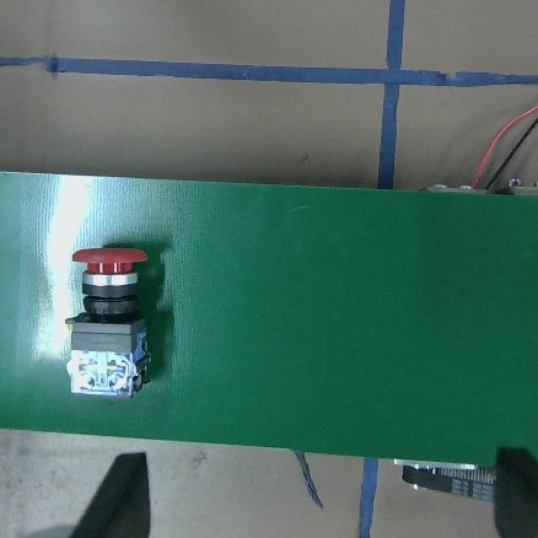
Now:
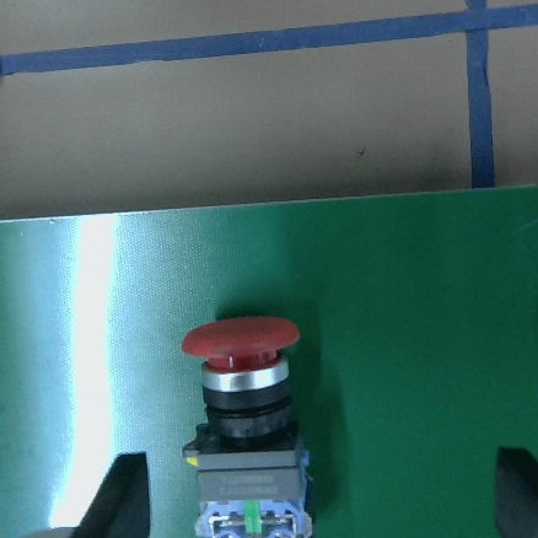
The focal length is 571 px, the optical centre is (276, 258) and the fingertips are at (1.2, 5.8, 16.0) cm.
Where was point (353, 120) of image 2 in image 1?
[301, 135]
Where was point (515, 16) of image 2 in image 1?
[418, 77]
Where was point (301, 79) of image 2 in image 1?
[269, 102]
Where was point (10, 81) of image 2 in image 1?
[62, 77]
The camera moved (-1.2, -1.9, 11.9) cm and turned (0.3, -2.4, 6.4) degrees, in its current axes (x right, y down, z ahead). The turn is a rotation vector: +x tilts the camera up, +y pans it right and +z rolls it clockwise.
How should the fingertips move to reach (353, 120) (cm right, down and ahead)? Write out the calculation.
Same point in image 1: (301, 135)
Lens distortion: small
Corrected for the turn = (301, 135) rotated by (-0.3, 2.4, -6.4) degrees = (311, 134)
Parallax in x = 311 - 353 = -42 px
Pixels from centre = 311 - 276 = 35 px
Depth = (focal length * move right - pixels from centre * move ahead) / parallax = (571 * (-1.2) - 35 * 11.9) / (-42) = (-685.2 - 416.5) / (-42) = -1101.7 / (-42) = 26.2 cm
Right of the camera = (x - centre x) * depth / focal length = (353 - 276) * 26.2 / 571 = 3.5 cm
Down from the camera = (y - centre y) * depth / focal length = (120 - 258) * 26.2 / 571 = -6.3 cm
Offset = (right, down, depth) - fingertips = (3.5, -6.3, 26.2) - (1.2, 5.8, 16.0) = (2.3, -12.1, 10.2) cm
Between the fingers? no
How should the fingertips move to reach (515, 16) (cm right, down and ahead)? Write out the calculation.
Same point in image 1: (418, 77)
Lens distortion: small
Corrected for the turn = (418, 77) rotated by (-0.3, 2.4, -6.4) degrees = (422, 62)
Parallax in x = 422 - 515 = -93 px
Pixels from centre = 422 - 276 = 146 px
Depth = (focal length * move right - pixels from centre * move ahead) / parallax = (571 * (-1.2) - 146 * 11.9) / (-93) = (-685.2 - 1737.4) / (-93) = -2422.6 / (-93) = 26.0 cm
Right of the camera = (x - centre x) * depth / focal length = (515 - 276) * 26.0 / 571 = 10.9 cm
Down from the camera = (y - centre y) * depth / focal length = (16 - 258) * 26.0 / 571 = -11.0 cm
Offset = (right, down, depth) - fingertips = (10.9, -11.0, 26.0) - (1.2, 5.8, 16.0) = (9.7, -16.8, 10.0) cm
Between the fingers? no
